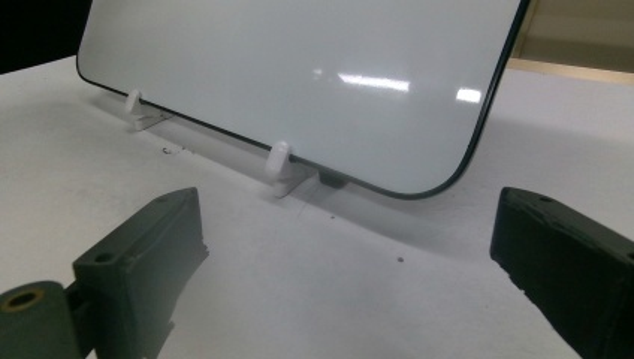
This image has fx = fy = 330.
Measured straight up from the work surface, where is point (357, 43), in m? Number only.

0.083

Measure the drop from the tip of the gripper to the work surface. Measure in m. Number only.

0.065

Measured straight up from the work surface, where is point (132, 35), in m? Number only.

0.067

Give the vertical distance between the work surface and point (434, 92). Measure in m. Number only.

0.068

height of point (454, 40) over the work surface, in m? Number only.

0.089

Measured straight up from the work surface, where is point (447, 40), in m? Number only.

0.088

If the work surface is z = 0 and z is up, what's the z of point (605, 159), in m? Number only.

0.000

